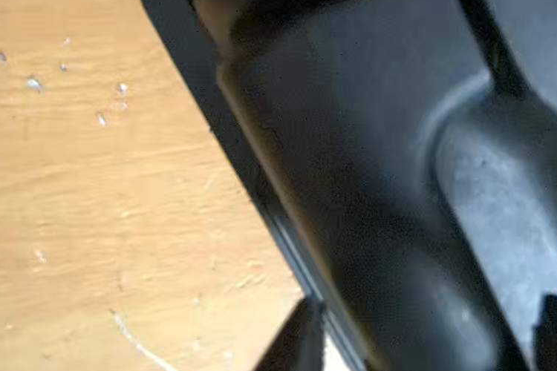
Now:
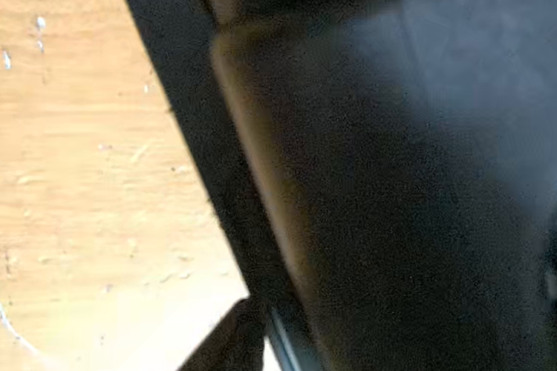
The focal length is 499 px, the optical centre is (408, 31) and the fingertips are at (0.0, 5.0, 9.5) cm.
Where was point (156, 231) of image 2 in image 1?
[230, 246]
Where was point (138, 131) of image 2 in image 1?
[206, 164]
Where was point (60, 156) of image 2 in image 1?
[150, 192]
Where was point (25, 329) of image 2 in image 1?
[139, 336]
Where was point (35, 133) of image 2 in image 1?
[129, 176]
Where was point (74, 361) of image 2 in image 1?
[180, 360]
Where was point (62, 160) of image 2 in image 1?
[152, 195]
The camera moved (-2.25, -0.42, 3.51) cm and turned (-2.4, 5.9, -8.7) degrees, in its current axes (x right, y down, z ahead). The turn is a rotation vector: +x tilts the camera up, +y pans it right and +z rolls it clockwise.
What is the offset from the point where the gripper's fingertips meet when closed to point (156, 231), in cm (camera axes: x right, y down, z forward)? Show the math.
Same point in image 1: (230, 246)
Lens distortion: small, but non-square pixels can throw off triangulation
Estimated depth ≈ 21.0 cm
Right of the camera ≈ -10.6 cm
Down from the camera ≈ 7.9 cm
Offset = (right, down, depth) − fingertips = (-10.6, 7.9, 21.0) − (0.0, 5.0, 9.5) = (-10.6, 2.9, 11.5) cm
If I closed now, would that point be between the fingertips? no
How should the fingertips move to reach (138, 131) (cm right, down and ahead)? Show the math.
Same point in image 1: (206, 164)
Lens distortion: small, but non-square pixels can throw off triangulation
Estimated depth ≈ 20.7 cm
Right of the camera ≈ -11.2 cm
Down from the camera ≈ 3.9 cm
Offset = (right, down, depth) − fingertips = (-11.2, 3.9, 20.7) − (0.0, 5.0, 9.5) = (-11.2, -1.1, 11.2) cm
If I closed now, would that point be between the fingertips? no
